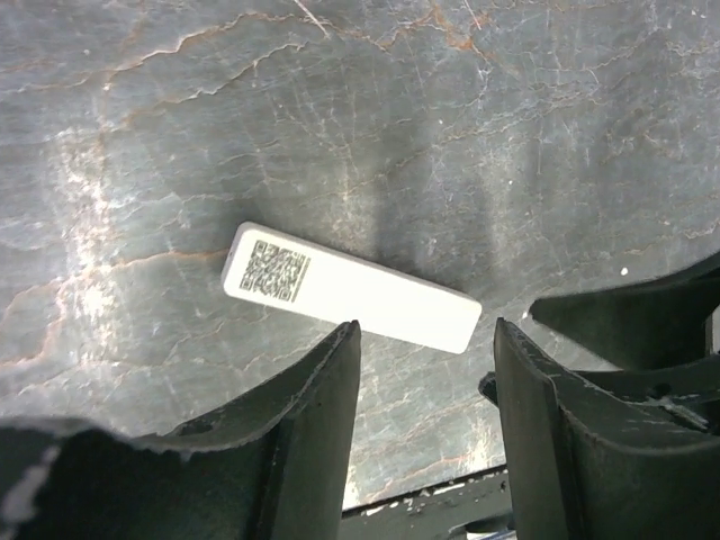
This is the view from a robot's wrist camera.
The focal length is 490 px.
Tell me how wide the qr-code label is. A rough figure will do.
=> I'd say 1 in.
Need depth of the qr-code label from the camera. A rough figure will do.
=> Estimated at 9 in.
